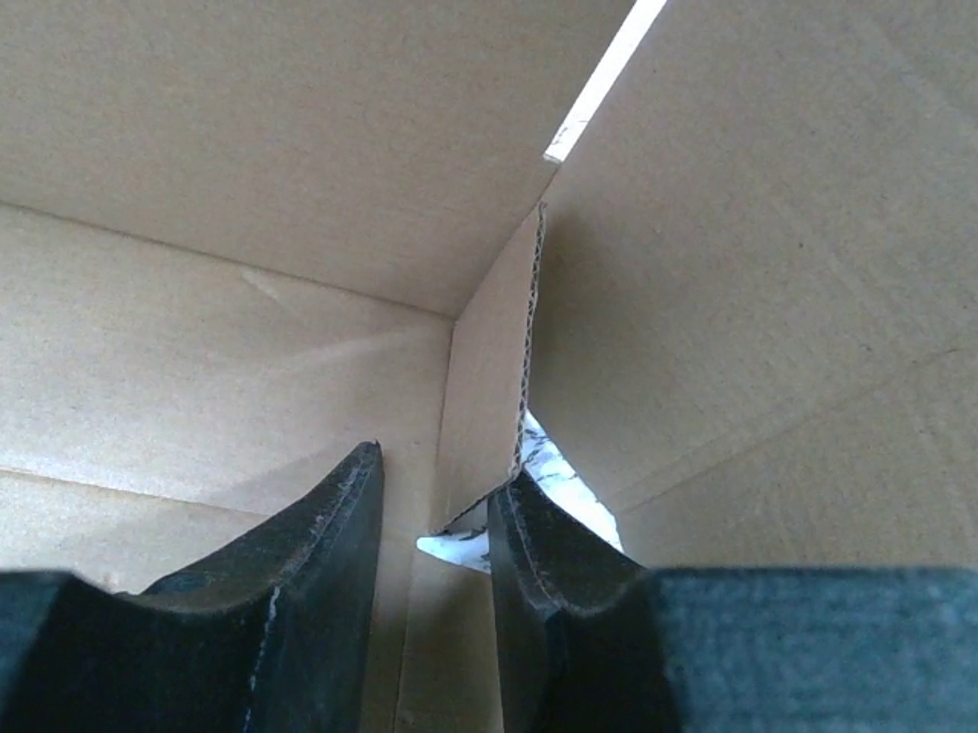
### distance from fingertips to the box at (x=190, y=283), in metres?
0.069 metres away.

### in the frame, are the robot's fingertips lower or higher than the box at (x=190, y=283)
The robot's fingertips are lower in the frame.

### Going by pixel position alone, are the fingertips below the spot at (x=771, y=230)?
Yes.

